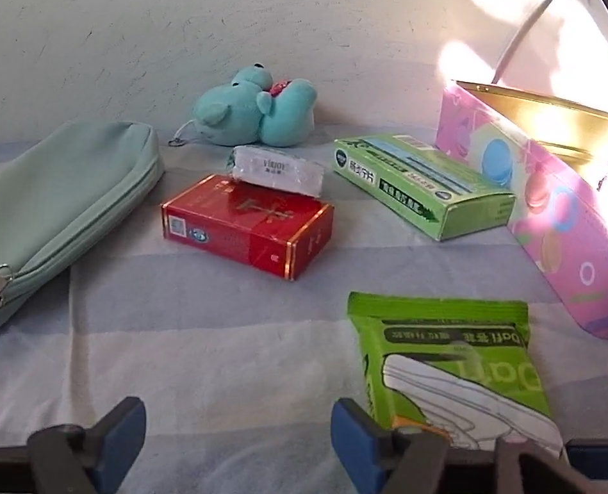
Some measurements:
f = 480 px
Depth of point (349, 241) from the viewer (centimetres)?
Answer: 30.1 centimetres.
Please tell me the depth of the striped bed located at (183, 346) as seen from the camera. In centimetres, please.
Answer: 21.4 centimetres.
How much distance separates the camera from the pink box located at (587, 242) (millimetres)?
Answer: 246 millimetres.
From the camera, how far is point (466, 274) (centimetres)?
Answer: 28.4 centimetres.
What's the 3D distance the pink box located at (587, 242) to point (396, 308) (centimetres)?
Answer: 13.3 centimetres.
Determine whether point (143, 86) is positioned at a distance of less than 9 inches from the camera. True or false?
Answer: False.
